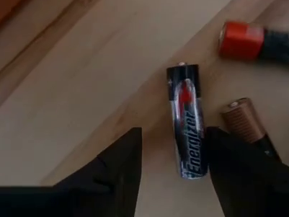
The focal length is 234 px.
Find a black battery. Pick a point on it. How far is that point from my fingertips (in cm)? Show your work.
Where the fingertips would meet: at (172, 138), depth: about 11.0 cm
Black battery: at (187, 130), depth: about 10.2 cm
Ahead = object depth - fingertip depth = 10.2 - 11.0 = -0.8 cm
Right of the fingertips: about 0.6 cm
Down from the fingertips: about -0.4 cm
Total distance = sqrt(ahead^2 + right^2 + down^2) = sqrt((-0.8)^2 + 0.6^2 + (-0.4)^2) = 1.1 cm
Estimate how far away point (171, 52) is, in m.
0.12
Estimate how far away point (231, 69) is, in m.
0.11
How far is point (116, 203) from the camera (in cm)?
6.0
